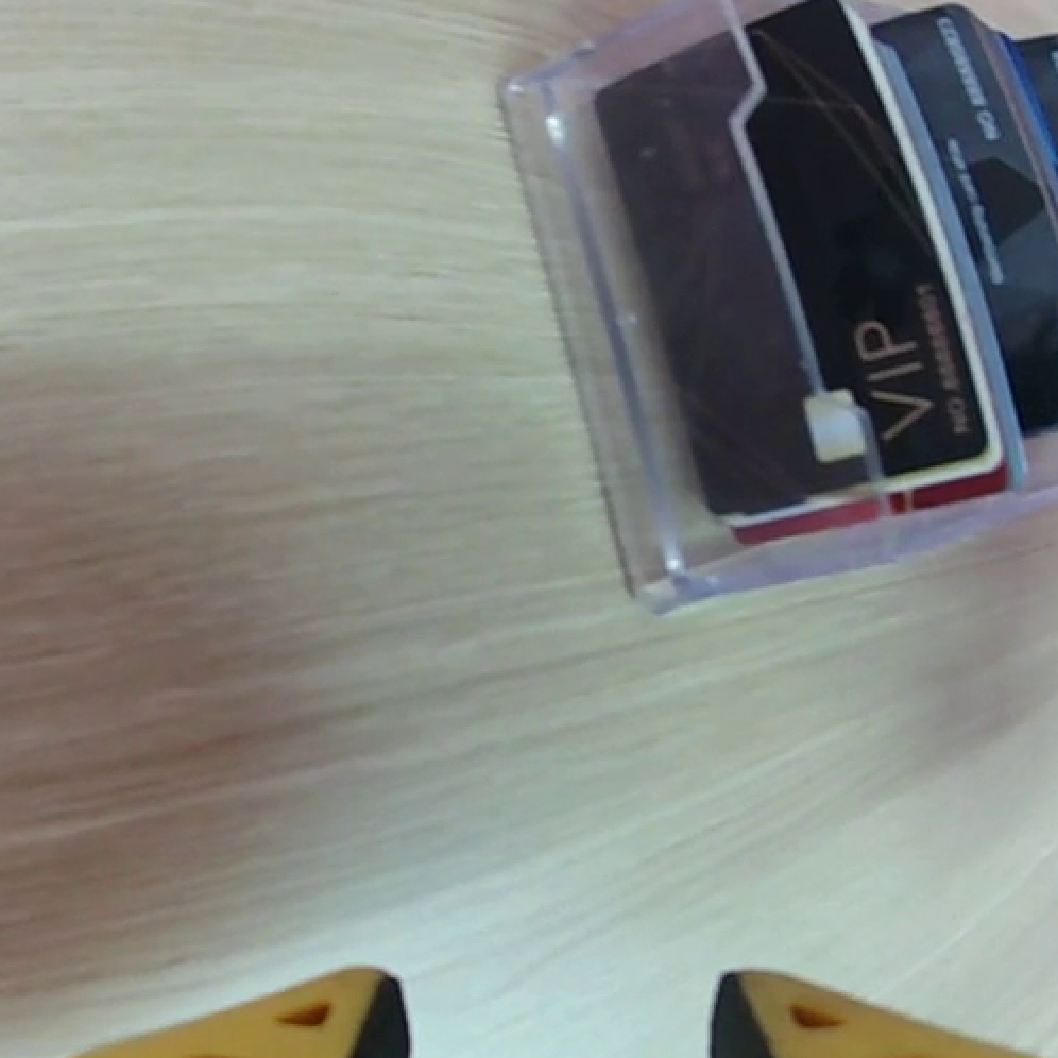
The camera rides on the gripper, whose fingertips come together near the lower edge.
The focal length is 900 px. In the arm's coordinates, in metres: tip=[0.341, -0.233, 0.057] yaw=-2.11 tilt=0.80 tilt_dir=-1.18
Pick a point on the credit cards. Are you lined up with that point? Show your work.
Credit cards: pixel (848, 245)
Where the gripper would land, going straight down: (396, 911)
Error right in the picture: about 0.054 m
Error up in the picture: about 0.106 m
Picture right, in the arm's axes = (cos(yaw), sin(yaw)) = (cos(-2.11), sin(-2.11)) = (-0.513, -0.858)
Picture up, in the arm's axes = (-sin(yaw), cos(yaw)) = (0.858, -0.513)
Move = error right * picture right + error up * picture up = 0.054 * (-0.513, -0.858) + 0.106 * (0.858, -0.513) = (0.063, -0.101) m
New position = tip + move = (0.341, -0.233) + (0.063, -0.101) = (0.404, -0.334) m
Length of the move = sqrt(0.063^2 + (-0.101)^2) = 0.119 m
Lined up (within 0.02 m)? 0.119 >= 0.02, so no
